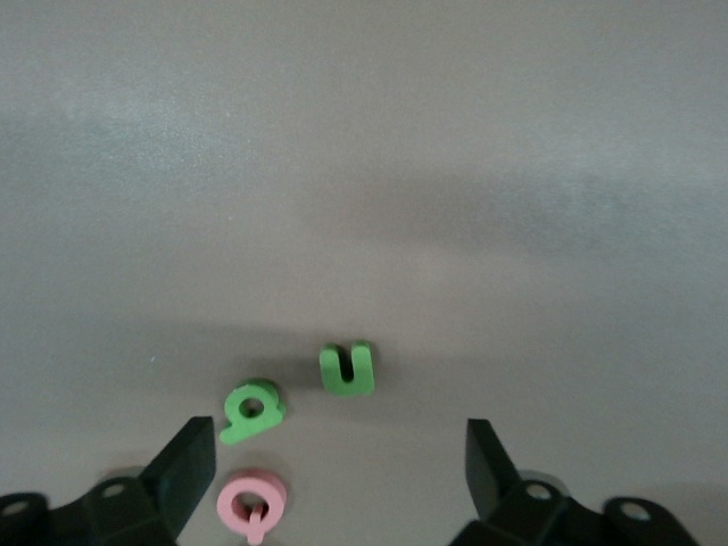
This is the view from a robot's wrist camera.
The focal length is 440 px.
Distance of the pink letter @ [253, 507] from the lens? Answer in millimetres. Around 224 millimetres.
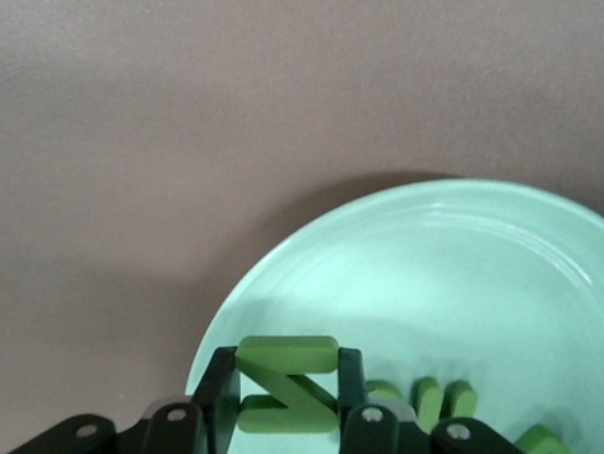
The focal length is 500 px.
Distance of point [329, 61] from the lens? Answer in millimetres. Around 182 millimetres.
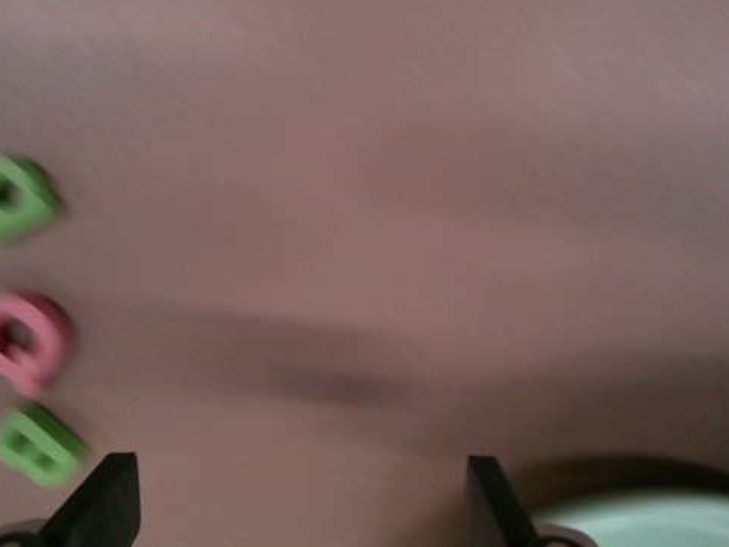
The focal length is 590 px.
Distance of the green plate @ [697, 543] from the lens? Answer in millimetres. Around 223 millimetres.
